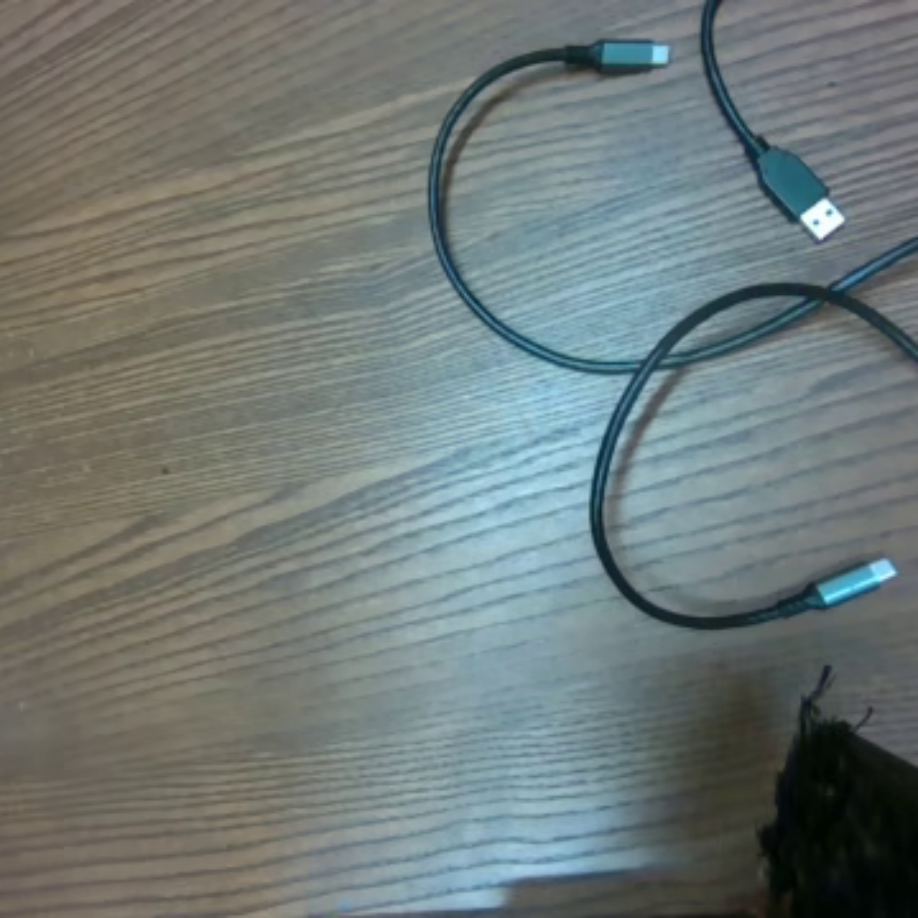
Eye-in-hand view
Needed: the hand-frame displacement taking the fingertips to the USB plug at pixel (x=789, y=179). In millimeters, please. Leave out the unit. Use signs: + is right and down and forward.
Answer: (+157, -36, +266)
